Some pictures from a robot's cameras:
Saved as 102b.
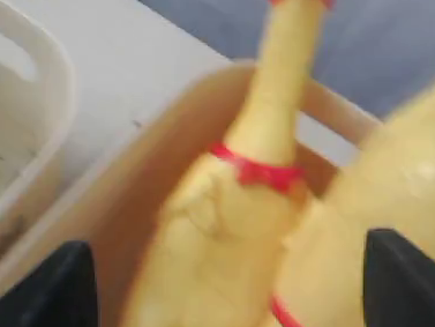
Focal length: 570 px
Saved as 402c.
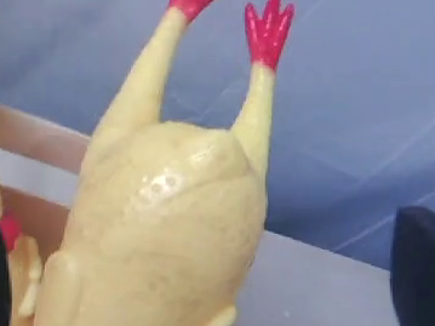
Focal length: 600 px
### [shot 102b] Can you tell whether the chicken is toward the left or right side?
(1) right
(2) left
1

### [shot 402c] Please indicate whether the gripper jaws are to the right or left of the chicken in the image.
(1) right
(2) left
1

